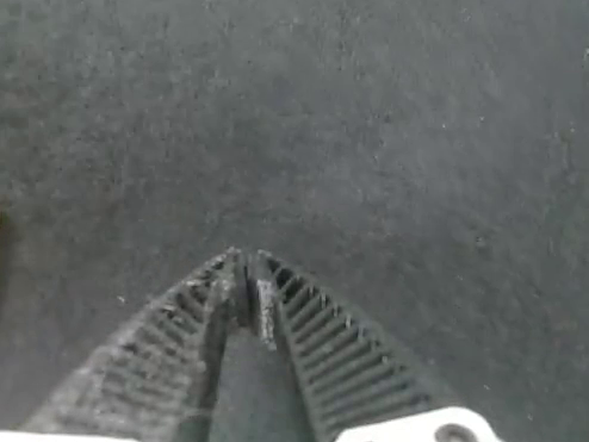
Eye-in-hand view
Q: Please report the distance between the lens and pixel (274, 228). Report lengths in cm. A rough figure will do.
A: About 15 cm from the camera.
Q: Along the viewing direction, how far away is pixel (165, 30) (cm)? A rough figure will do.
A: Maybe 15 cm.
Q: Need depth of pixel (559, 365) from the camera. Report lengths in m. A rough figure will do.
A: About 0.16 m.
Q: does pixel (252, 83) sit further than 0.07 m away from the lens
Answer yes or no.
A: yes
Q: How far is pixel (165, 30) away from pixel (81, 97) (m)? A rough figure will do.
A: approx 0.03 m
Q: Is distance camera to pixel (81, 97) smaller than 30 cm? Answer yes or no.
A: yes
